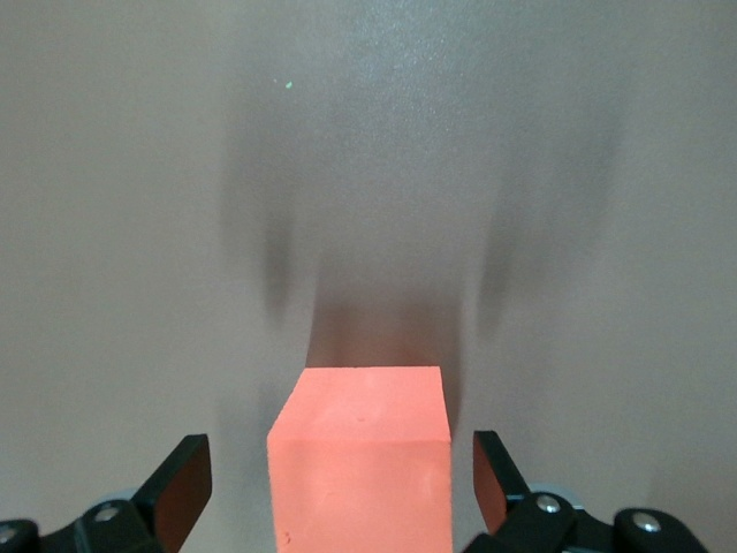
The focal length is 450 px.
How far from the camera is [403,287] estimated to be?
194mm

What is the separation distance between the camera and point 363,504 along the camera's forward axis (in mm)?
146

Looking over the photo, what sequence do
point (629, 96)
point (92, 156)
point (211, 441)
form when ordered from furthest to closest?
point (211, 441) > point (92, 156) > point (629, 96)

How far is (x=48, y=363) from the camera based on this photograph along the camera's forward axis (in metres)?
0.218

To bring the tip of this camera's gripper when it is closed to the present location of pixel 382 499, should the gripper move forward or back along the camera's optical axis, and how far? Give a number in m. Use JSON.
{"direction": "back", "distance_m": 0.018}

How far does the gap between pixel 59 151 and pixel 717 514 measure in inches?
13.33

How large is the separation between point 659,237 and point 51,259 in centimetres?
26.8

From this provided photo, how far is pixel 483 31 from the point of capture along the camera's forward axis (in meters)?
0.170

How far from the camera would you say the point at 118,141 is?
0.629 feet

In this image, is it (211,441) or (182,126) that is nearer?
(182,126)

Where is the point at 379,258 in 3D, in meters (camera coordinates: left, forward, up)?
(-0.004, 0.192, 0.008)

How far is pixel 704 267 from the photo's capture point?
0.591 feet

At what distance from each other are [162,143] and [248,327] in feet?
0.290

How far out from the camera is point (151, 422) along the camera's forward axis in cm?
22.0

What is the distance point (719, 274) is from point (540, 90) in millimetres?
105

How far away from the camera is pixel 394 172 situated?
0.184 metres

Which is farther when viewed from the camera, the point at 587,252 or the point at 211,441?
the point at 211,441

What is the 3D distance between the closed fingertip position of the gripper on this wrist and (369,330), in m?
0.052

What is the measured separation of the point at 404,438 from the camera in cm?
14.6

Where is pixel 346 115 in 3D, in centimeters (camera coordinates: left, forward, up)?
(1.0, 18.1, 6.6)

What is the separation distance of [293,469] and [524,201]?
0.134m

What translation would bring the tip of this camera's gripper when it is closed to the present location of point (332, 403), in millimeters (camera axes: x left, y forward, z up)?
(4, 7, 12)

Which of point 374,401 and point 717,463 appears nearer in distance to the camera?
point 374,401

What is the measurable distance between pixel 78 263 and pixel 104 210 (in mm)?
29

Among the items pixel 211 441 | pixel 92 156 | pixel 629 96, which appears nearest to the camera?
pixel 629 96

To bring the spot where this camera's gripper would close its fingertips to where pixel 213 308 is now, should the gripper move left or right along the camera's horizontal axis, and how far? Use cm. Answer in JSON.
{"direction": "left", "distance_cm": 6.2}

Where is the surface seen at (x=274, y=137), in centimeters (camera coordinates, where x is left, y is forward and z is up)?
(4.0, 18.6, 5.9)
